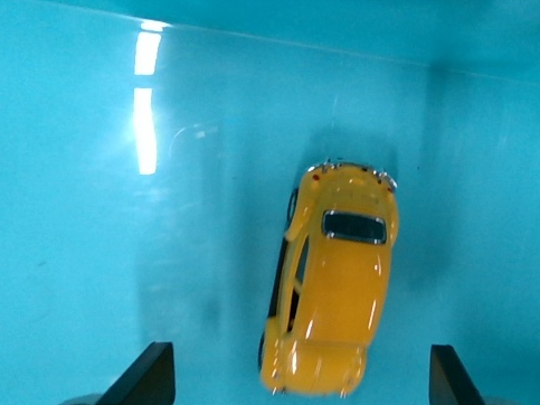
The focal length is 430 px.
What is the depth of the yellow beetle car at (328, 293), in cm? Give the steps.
Actual size ≈ 9.7 cm
Edges: (307, 394), (356, 163)
Size in the image = √((356 - 307)² + (394 - 163)²) = 236 px
Depth = focal length × actual size / size in the image = 430 × 9.7 / 236 = 17.7 cm
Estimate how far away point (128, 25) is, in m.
0.17
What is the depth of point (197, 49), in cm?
17.6
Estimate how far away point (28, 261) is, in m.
0.18
